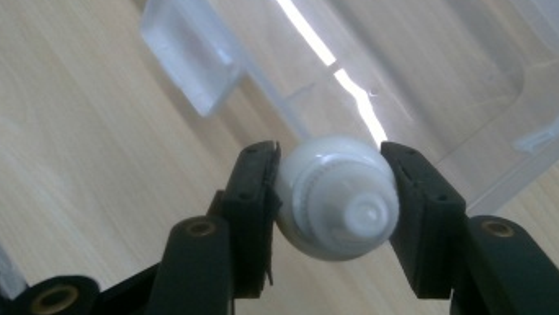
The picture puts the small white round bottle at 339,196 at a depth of 76 mm.
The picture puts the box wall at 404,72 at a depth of 262 mm.
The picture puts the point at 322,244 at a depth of 80 mm.
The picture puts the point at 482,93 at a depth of 262 mm.
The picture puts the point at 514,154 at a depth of 261 mm.
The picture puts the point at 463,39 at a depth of 262 mm.
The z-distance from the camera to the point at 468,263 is 67 mm.
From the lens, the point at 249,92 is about 262 mm away.
